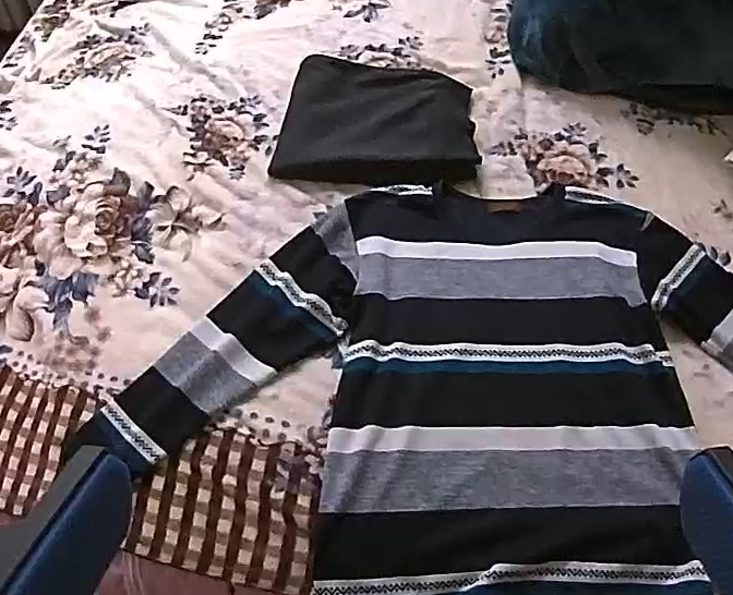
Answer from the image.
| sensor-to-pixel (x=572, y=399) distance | 75.6cm |
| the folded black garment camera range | 99.5cm |
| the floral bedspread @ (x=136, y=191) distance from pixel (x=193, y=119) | 18.0cm |
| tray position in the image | not in the image |
